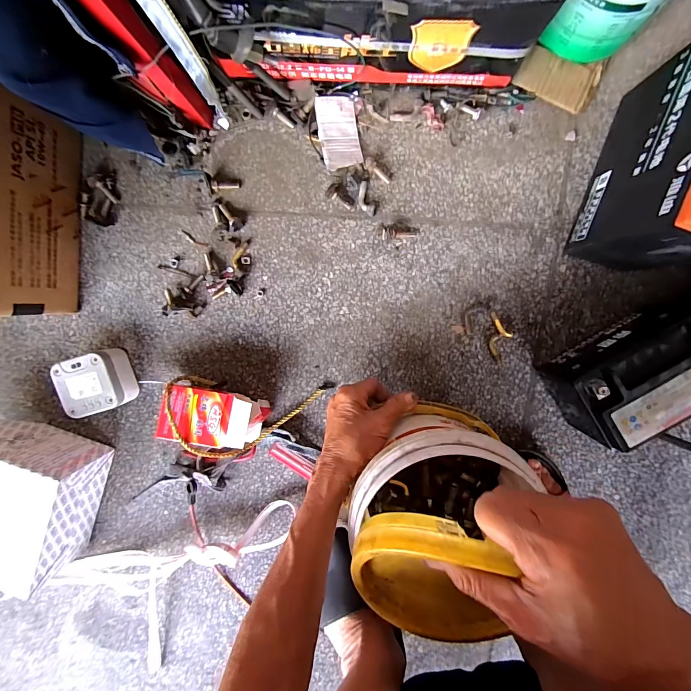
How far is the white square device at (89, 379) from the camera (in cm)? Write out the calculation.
Endpoints: (57, 395), (134, 371)
Physical size ≈ 10.1 cm
Apparent size = √((134 − 57)² + (395 − 371)²) = 81 px
Focal length ≈ 350 px
Depth = focal length × physical size / apparent size = 350 × 10.1 / 81 = 43.6 cm
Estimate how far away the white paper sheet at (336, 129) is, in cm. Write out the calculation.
Endpoints: (330, 95), (343, 168)
Physical size ≈ 8.5 cm
Apparent size = √((343 − 330)² + (168 − 95)²) = 74 px
Depth = focal length × physical size / apparent size = 350 × 8.5 / 74 = 40.2 cm
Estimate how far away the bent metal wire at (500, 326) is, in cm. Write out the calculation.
Endpoints: (491, 312), (511, 338)
Physical size ≈ 4.0 cm
Apparent size = √((511 − 491)² + (338 − 312)²) = 33 px
Depth = focal length × physical size / apparent size = 350 × 4.0 / 33 = 42.4 cm
